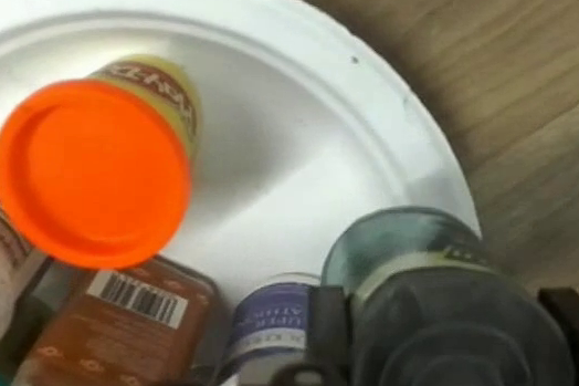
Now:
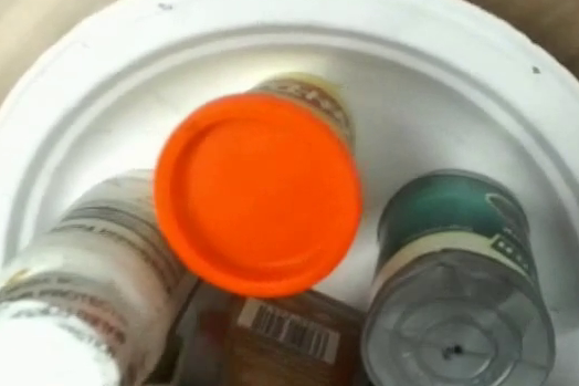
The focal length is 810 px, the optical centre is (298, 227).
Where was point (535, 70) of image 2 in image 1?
[354, 59]
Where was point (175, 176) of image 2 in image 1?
[13, 156]
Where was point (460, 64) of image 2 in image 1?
[288, 52]
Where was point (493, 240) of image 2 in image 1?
moved
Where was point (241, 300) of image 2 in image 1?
[90, 270]
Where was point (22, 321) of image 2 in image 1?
out of view
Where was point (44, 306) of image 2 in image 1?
out of view
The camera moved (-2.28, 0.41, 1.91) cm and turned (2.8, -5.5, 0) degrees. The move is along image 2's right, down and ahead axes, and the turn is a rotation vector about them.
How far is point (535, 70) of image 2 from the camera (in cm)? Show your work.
Match in image 1: (354, 59)
Lens distortion: small
Without the rotation = (354, 59) rotated by (-2.8, 5.5, 0) degrees = (432, 98)
Shift in x = 432 - 535 = -103 px
Pixels from centre = 432 - 298 = 134 px
Depth = (focal length * move right - pixels from centre * move ahead) / shift = (810 * (-2.28) - 134 * 1.91) / (-103) = (-1846.8 - 255.94) / (-103) = -2102.74 / (-103) = 20.4 cm
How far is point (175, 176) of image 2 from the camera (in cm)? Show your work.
Match in image 1: (13, 156)
Lens distortion: small
Without the rotation = (13, 156) rotated by (-2.8, 5.5, 0) degrees = (99, 197)
Shift in x = 99 - 175 = -76 px
Pixels from centre = 99 - 298 = -199 px
Depth = (focal length * move right - pixels from centre * move ahead) / shift = (810 * (-2.28) - (-199) * 1.91) / (-76) = (-1846.8 - (-380.09)) / (-76) = -1466.71 / (-76) = 19.3 cm
